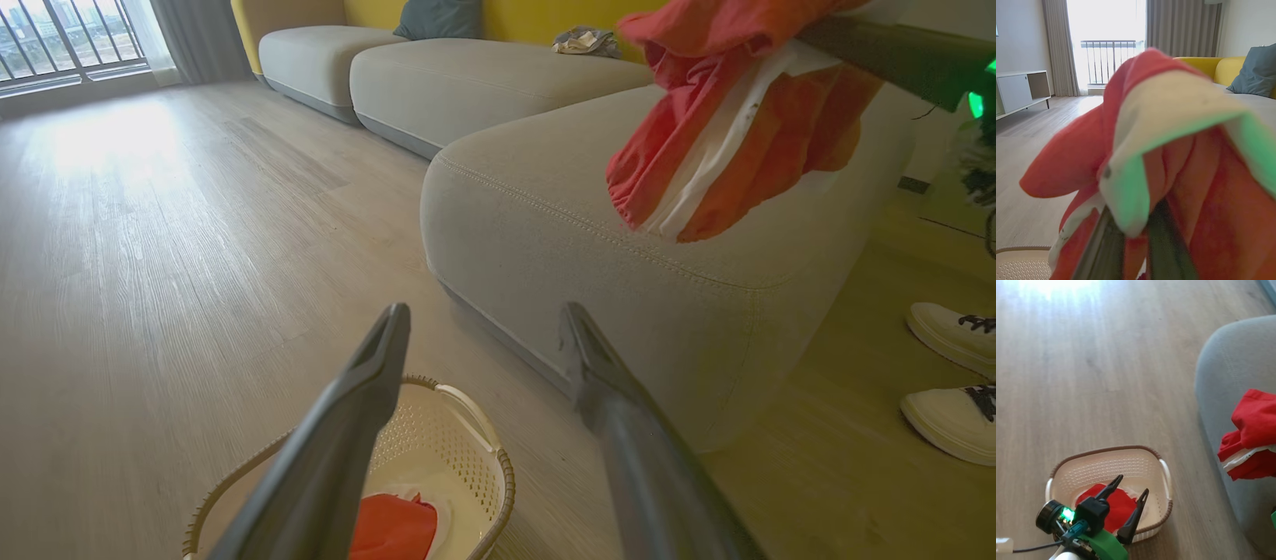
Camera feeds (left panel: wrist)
**Question:** Quick one: depth of the point at [187, 34], in cm? A rough figure will do.
**Answer:** about 248 centimetres

**Question:** The basket near [475, 444] vs the point at [604, 86], which is nearer the lens?
**Answer:** the basket near [475, 444]

**Question:** Tell me the distance between the camera and the point at [760, 247]. Give it in cm. A rough figure will do.
**Answer:** about 38 centimetres

**Question:** Is the point at [489, 45] or is the point at [592, 70] the farther one from the camera?
**Answer:** the point at [489, 45]

**Question:** Which of the point at [816, 243] and the point at [290, 357] is at the front, depth-wise?
**Answer:** the point at [816, 243]

**Question:** What is the distance between the point at [760, 247] and the basket near [475, 444], measured point to point, in cm? A rough figure will do.
**Answer:** about 37 centimetres

